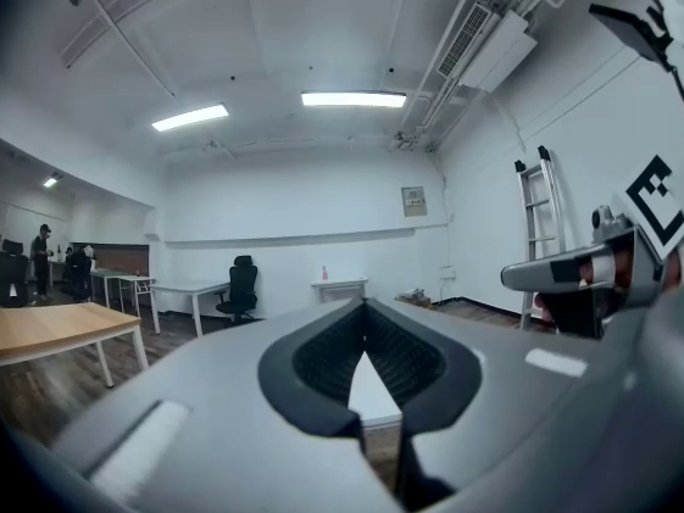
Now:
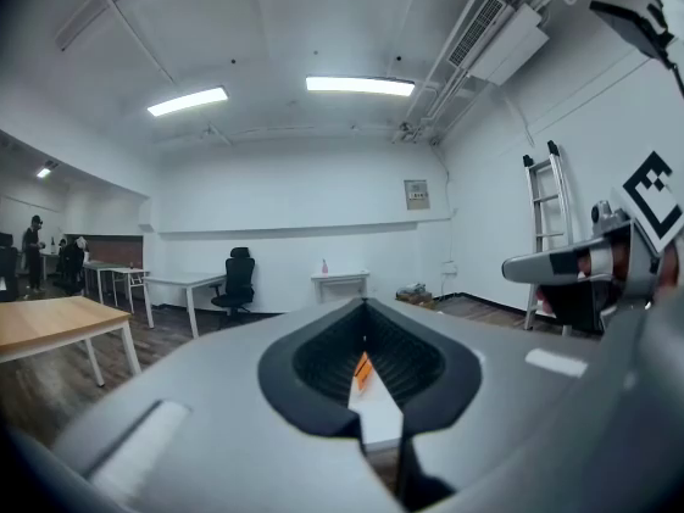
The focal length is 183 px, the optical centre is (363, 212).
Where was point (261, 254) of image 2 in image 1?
[263, 261]
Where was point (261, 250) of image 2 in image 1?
[263, 258]
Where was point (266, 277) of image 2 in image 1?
[268, 284]
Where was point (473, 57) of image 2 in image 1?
[463, 66]
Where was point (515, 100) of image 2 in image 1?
[506, 106]
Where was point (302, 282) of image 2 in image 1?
[303, 288]
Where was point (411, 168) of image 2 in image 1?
[408, 175]
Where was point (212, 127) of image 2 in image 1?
[215, 140]
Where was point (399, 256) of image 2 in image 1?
[397, 262]
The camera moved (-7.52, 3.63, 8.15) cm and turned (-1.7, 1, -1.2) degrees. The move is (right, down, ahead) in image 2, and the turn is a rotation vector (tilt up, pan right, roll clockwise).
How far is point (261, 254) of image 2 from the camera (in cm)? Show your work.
In image 1: (263, 261)
Lens distortion: too large to triangulate
Estimated depth ≈ 251.3 cm
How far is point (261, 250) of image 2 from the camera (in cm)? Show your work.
In image 1: (263, 258)
Lens distortion: too large to triangulate
Estimated depth ≈ 252.2 cm
